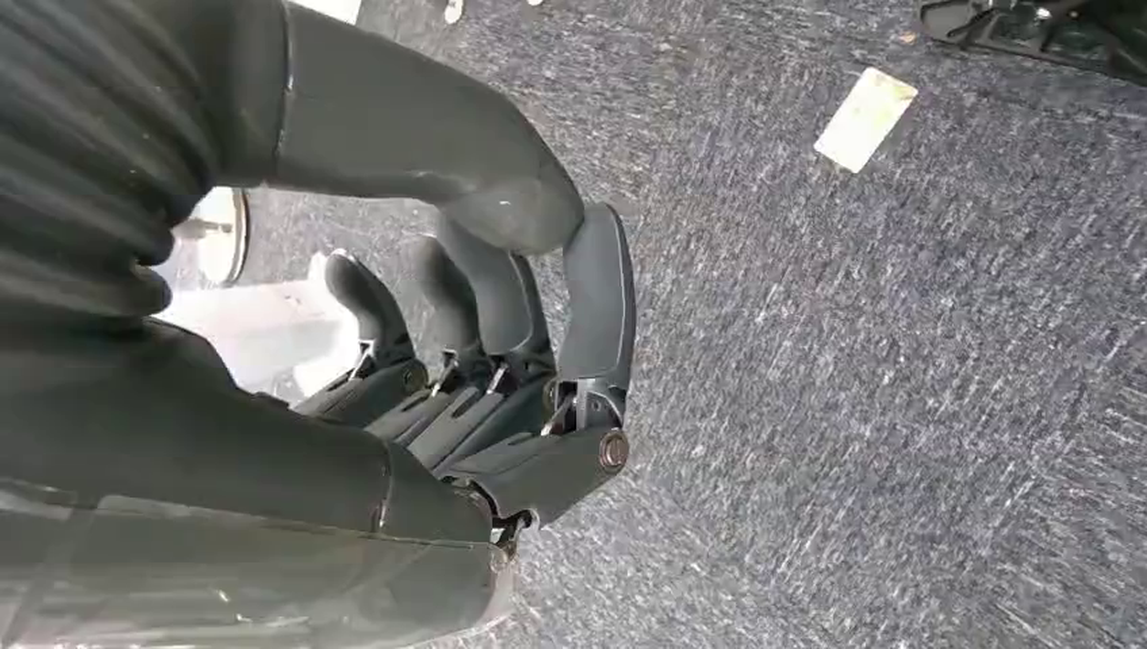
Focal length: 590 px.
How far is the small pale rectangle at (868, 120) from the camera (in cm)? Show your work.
True size: about 5.4 cm
Edges: (843, 104), (888, 134)
Apparent size = sqrt((888 - 843)^2 + (134 - 104)^2) = 54 px
Depth = focal length * true size / apparent size = 590 * 5.4 / 54 = 59.0 cm
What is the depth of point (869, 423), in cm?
57.6
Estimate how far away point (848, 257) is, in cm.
58.4
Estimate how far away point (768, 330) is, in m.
0.637
